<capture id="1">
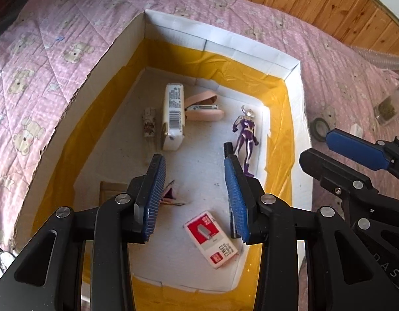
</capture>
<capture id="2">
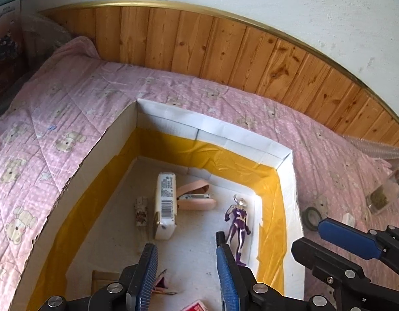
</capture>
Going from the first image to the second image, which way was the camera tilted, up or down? up
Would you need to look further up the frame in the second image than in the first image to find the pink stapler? no
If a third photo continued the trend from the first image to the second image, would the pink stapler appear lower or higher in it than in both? lower
